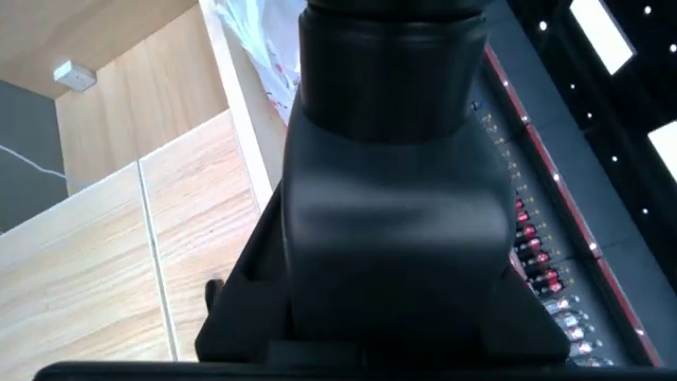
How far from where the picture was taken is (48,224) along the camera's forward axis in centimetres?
41.5

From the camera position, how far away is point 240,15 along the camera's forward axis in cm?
30.2

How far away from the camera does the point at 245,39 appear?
12.12 inches

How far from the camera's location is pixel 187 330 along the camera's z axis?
1.094 feet

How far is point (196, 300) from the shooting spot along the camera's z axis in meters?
0.334
